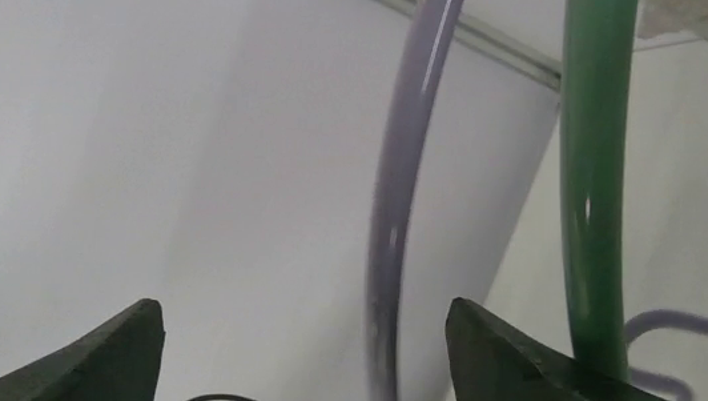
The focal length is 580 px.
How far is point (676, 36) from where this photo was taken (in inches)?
27.06

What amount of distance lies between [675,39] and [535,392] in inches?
28.23

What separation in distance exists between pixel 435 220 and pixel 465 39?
0.264 m

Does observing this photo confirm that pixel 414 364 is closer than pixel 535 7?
No

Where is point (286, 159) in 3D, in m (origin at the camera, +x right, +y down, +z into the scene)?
(-0.095, -0.056, 0.801)

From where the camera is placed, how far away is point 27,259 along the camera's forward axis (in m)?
0.707

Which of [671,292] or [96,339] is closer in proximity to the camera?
[96,339]

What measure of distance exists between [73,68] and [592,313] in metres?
0.742

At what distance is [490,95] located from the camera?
887 mm

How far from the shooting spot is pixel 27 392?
0.080m

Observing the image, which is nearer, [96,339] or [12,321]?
[96,339]

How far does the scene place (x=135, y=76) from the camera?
0.727 m

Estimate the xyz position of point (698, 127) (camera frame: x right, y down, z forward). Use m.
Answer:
(0.350, -0.073, 0.616)

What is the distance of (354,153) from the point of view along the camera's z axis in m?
0.831

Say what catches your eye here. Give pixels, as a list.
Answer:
- green hanger (595, 161)

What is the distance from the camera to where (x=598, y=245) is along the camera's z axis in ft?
0.317

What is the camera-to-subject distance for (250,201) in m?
0.792

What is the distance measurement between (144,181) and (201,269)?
0.142 m
